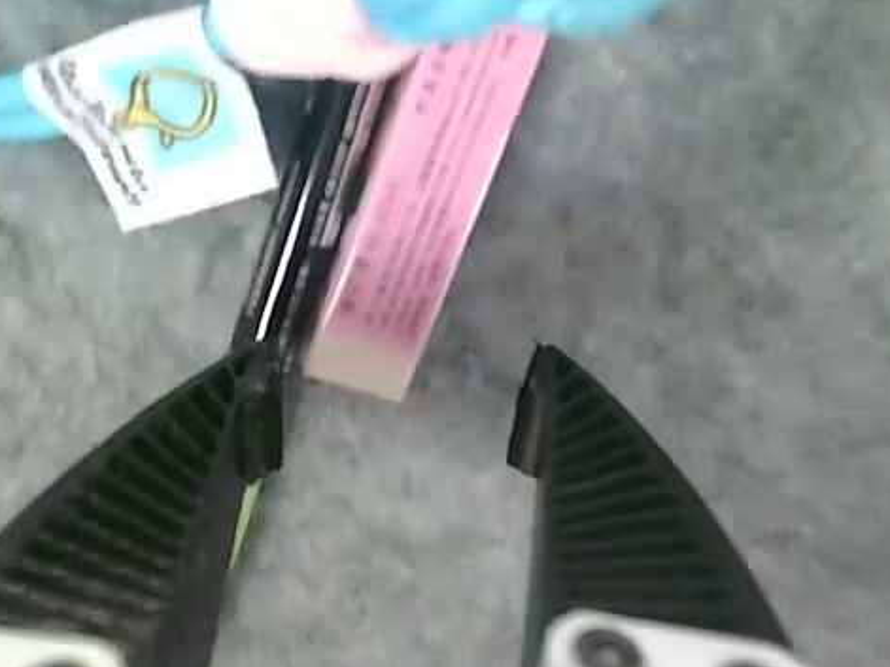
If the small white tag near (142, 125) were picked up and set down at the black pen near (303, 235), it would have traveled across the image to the right.
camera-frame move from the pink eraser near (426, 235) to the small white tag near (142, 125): 4.1 centimeters to the left, 1.6 centimeters up and 0.2 centimeters forward
